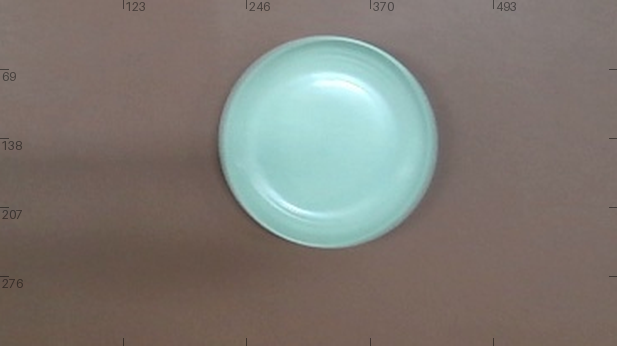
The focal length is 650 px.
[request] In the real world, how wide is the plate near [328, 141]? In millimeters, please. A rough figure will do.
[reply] About 211 millimeters, judging by the image.
